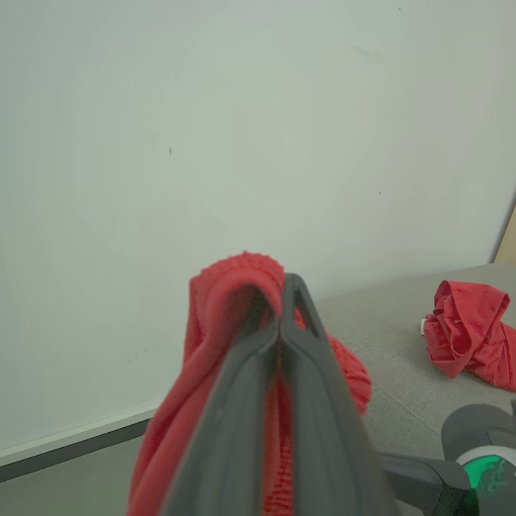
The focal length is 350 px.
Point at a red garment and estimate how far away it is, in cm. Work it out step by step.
Position in the image: (474, 342)
Edge pixels: (479, 377), (499, 291)
Size in the image = √((499 - 479)² + (377 - 291)²) = 88 px
Real size ≈ 13.4 cm
Distance = focal length × real size / size in the image = 350 × 13.4 / 88 = 53.3 cm
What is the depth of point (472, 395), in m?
0.500
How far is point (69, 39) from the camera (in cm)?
44.6
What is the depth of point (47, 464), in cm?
63.4
